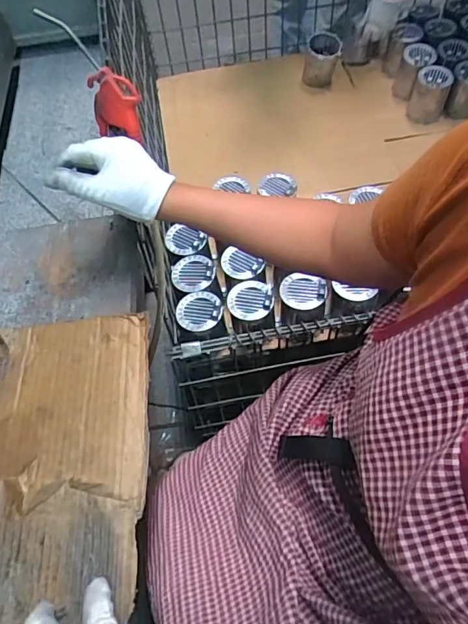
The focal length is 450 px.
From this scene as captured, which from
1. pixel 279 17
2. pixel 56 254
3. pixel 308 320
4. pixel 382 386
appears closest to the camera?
pixel 382 386

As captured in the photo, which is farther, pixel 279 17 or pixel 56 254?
pixel 279 17

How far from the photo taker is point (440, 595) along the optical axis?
0.254 metres

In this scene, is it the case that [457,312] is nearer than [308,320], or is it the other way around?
[457,312]

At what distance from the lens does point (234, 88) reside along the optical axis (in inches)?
49.66

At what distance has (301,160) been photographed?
1118 millimetres

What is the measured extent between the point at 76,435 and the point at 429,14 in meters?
1.321

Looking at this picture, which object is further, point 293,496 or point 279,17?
point 279,17

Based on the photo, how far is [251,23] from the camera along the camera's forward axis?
1.222 metres

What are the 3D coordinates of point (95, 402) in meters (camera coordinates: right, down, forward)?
(-0.142, 0.092, 0.470)

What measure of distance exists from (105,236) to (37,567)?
370mm

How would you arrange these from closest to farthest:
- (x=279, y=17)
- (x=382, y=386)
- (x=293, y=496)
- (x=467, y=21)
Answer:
(x=382, y=386)
(x=293, y=496)
(x=467, y=21)
(x=279, y=17)

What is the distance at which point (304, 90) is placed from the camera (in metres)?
1.217

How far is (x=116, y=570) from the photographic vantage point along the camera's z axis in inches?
15.81

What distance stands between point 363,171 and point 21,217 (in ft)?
2.615

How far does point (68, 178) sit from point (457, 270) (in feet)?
1.222

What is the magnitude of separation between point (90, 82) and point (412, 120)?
36.14 inches

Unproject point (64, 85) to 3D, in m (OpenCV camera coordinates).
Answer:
(-0.332, -0.445, 0.881)

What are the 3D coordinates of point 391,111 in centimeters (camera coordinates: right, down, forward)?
(41.7, -53.1, 118.3)

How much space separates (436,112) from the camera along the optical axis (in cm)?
112.9

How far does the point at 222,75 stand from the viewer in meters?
1.295

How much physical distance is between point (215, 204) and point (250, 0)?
97.7cm

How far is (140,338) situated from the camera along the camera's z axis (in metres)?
0.505
